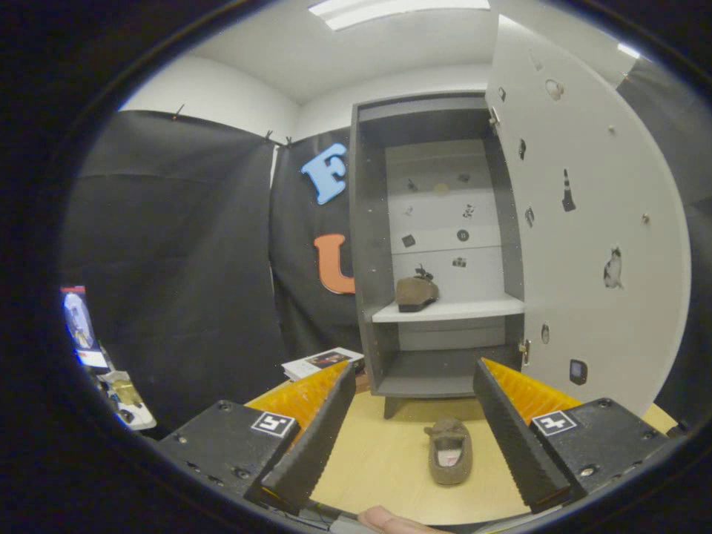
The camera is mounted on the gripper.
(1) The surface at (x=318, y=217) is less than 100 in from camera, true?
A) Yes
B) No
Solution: A
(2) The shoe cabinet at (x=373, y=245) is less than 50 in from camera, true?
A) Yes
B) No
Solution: A
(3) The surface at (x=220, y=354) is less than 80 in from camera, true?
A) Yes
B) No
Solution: A
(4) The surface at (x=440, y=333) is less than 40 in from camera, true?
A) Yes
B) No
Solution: A
